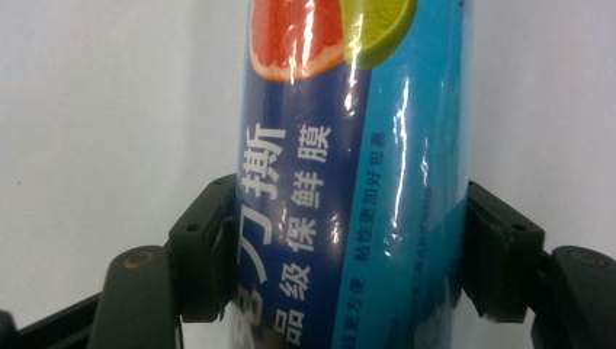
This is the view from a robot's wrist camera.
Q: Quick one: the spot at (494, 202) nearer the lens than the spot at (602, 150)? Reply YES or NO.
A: YES
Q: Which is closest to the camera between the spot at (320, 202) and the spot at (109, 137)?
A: The spot at (320, 202)
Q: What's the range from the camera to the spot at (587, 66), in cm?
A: 12.1 centimeters
